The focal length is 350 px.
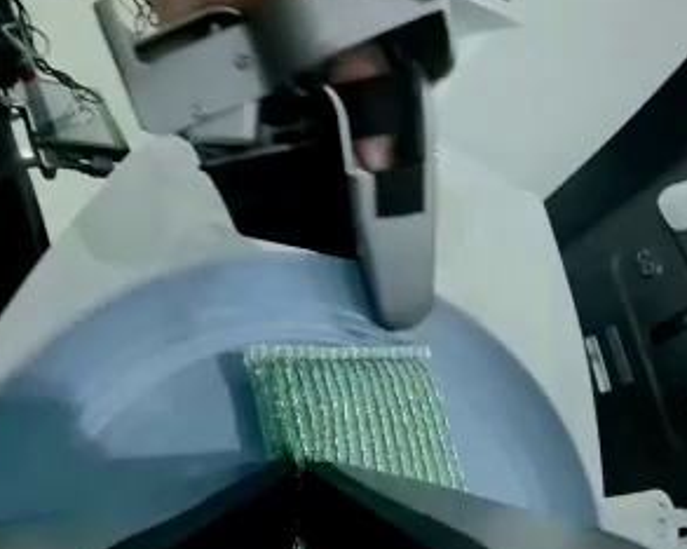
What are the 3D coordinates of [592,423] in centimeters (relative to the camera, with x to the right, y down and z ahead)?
(24.0, 13.7, 29.1)

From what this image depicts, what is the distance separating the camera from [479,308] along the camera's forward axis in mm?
361

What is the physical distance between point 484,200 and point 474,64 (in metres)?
0.179

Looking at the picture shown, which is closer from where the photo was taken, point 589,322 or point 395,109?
point 395,109

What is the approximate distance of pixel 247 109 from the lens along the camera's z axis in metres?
0.118

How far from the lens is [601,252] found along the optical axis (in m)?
0.593

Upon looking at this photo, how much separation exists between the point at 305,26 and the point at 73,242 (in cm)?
21.0

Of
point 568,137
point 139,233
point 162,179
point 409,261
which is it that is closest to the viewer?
point 409,261

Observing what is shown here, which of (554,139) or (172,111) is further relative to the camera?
(554,139)

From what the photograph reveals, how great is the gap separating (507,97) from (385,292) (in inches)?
17.40

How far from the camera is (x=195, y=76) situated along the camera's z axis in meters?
0.108

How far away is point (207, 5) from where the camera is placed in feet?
0.351

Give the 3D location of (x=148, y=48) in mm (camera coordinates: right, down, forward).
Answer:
(-70, -86, 108)

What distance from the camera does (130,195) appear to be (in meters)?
0.244

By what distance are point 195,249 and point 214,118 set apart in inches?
5.84

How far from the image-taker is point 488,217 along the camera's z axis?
0.448 meters

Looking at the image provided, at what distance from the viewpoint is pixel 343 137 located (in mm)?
121

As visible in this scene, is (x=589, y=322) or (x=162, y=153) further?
(x=589, y=322)

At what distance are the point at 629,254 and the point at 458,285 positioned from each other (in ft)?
1.336

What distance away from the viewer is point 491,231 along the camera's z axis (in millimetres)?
435

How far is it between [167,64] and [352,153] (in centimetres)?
7.3

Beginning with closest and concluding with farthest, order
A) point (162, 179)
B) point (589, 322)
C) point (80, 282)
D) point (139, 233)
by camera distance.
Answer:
point (80, 282)
point (139, 233)
point (162, 179)
point (589, 322)

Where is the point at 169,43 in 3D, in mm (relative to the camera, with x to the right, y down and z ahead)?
(-62, -87, 109)
